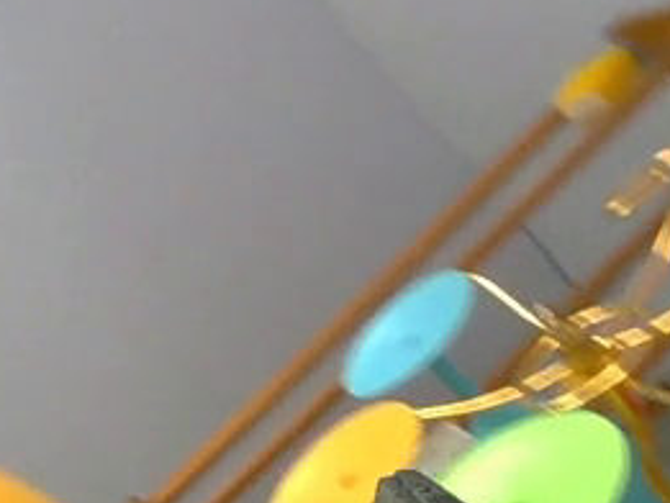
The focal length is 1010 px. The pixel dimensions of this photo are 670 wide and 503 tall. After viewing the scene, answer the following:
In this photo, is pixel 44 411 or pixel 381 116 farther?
pixel 381 116

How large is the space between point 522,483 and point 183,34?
27.96 inches

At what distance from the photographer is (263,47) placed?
0.979 metres

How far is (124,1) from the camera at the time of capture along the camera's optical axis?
3.025ft

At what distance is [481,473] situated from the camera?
0.334 metres

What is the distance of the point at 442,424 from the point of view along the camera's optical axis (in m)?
0.410

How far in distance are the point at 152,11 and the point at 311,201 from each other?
0.749 feet

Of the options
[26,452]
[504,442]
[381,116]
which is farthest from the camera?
[381,116]

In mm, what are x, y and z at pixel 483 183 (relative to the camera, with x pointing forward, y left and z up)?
(738, -101, 45)

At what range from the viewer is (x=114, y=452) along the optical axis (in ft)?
2.798

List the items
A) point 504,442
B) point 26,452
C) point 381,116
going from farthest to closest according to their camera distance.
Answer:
1. point 381,116
2. point 26,452
3. point 504,442

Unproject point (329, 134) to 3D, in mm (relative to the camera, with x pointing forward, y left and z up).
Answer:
(998, 8, 110)

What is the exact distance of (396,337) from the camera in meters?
0.485

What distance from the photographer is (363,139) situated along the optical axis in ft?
3.329

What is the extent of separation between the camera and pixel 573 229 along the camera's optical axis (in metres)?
1.044

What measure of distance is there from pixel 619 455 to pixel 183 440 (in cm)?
63.5

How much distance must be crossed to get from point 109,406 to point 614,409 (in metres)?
0.548

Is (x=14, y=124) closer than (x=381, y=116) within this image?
Yes

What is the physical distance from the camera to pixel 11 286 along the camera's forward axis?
835 mm

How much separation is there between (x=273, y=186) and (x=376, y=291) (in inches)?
10.60

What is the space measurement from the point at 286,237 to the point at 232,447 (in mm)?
301

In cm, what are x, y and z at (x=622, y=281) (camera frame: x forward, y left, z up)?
(81.3, -21.7, -2.5)
